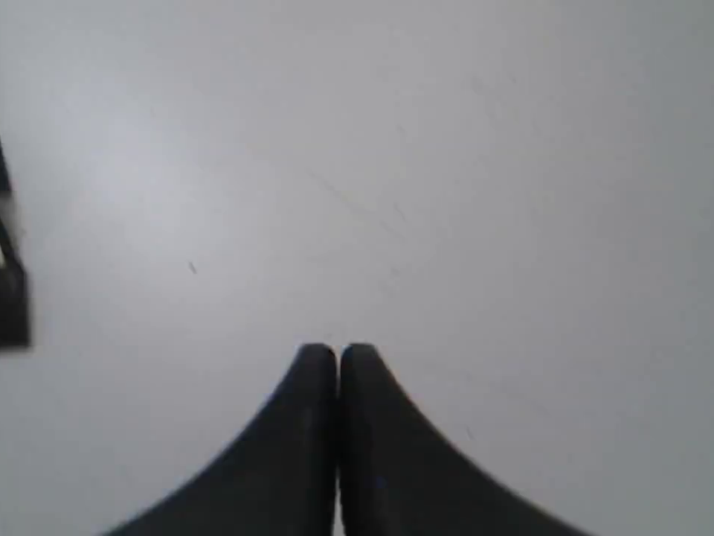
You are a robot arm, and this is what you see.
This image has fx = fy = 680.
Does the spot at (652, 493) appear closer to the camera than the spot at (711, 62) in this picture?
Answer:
Yes.
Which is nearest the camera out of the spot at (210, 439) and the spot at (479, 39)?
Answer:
spot at (210, 439)
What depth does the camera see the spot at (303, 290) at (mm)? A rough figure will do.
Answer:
269
